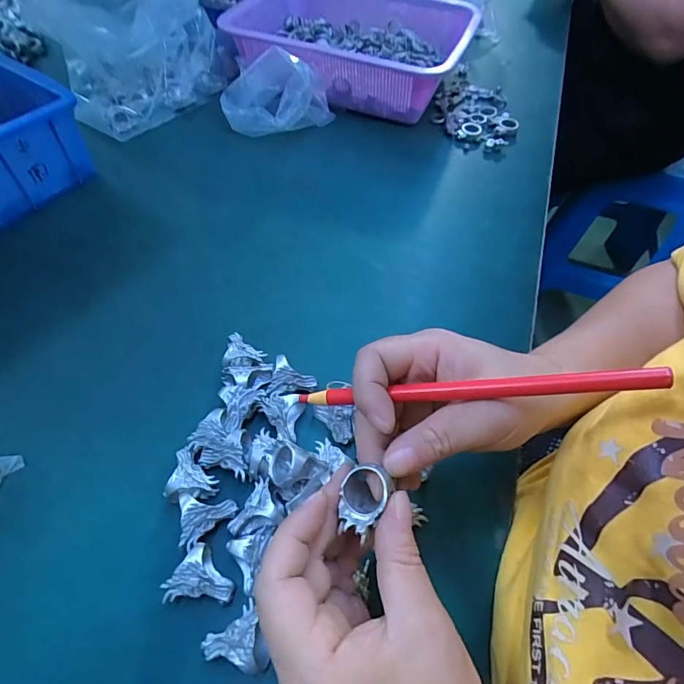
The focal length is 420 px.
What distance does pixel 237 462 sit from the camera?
0.28 metres

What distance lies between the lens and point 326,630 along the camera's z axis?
0.15 metres

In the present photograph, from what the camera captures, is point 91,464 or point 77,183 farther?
point 77,183

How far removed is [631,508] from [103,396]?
35.1cm

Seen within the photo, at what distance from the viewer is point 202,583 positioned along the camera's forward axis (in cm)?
24.8

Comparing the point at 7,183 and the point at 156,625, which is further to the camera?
the point at 7,183

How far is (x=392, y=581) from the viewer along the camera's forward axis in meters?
0.17

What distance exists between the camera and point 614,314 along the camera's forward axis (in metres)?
0.28

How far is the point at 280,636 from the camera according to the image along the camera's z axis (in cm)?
15.1

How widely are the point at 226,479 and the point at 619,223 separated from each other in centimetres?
138.1

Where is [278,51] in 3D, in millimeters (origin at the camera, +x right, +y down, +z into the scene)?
(-72, -329, 481)

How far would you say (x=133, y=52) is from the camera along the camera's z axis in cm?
52.0

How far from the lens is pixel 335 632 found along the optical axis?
0.511 ft

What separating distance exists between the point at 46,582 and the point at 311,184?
1.392 ft

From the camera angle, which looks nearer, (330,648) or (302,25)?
(330,648)

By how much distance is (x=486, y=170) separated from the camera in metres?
0.49

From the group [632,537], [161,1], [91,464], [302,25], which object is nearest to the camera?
[632,537]

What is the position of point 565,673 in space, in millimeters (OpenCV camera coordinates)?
(85, 127, 162)

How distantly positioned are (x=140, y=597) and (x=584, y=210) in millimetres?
1047

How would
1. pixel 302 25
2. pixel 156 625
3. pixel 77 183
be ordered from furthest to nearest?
pixel 302 25, pixel 77 183, pixel 156 625

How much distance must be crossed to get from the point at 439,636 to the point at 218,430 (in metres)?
0.19

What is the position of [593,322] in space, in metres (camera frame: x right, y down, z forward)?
(0.163, -0.013, 0.275)

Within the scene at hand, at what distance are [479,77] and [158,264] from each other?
497 mm
